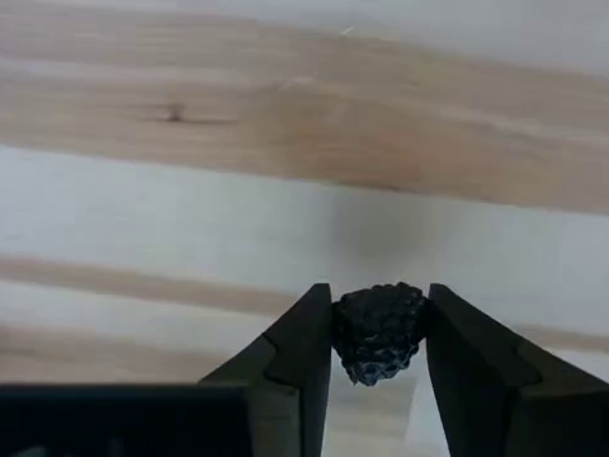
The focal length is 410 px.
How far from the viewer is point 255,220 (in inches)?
4.81

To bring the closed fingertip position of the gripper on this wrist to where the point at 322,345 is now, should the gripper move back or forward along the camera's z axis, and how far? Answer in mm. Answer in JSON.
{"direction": "back", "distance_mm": 28}

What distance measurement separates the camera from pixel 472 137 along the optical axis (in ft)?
0.351

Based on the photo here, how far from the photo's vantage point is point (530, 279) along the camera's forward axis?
0.118m

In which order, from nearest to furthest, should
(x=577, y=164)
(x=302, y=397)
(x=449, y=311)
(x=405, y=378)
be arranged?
(x=302, y=397) → (x=449, y=311) → (x=577, y=164) → (x=405, y=378)

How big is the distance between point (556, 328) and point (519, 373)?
0.079 m

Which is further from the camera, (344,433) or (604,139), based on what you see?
(344,433)

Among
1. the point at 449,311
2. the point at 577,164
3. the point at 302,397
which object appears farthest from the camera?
the point at 577,164

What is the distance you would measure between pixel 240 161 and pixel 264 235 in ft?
0.074

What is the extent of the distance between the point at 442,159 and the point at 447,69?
0.91 inches

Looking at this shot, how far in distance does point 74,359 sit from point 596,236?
0.563 ft

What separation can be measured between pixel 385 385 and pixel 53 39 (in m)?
0.139

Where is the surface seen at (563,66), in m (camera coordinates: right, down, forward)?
(0.066, -0.041, 0.099)

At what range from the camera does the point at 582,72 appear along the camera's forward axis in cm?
9.8

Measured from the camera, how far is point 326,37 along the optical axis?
104 millimetres

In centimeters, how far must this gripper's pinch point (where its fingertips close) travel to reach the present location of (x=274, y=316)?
3.9

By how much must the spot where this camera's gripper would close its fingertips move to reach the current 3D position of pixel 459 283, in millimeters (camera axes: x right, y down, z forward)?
(27, -2, 13)

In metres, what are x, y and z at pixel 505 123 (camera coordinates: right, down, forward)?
(0.053, -0.028, 0.105)

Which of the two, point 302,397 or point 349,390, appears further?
point 349,390

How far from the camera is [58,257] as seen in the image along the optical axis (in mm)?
134

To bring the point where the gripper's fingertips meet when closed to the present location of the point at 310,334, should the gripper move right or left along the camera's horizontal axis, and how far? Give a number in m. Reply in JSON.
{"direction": "left", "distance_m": 0.019}

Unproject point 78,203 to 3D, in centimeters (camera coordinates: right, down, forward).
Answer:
(-6.6, -0.7, 12.7)

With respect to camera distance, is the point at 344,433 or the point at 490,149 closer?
the point at 490,149

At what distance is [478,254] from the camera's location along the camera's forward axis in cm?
11.7

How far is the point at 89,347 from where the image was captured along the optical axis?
0.144 m

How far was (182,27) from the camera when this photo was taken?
107mm

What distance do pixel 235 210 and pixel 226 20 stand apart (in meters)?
0.050
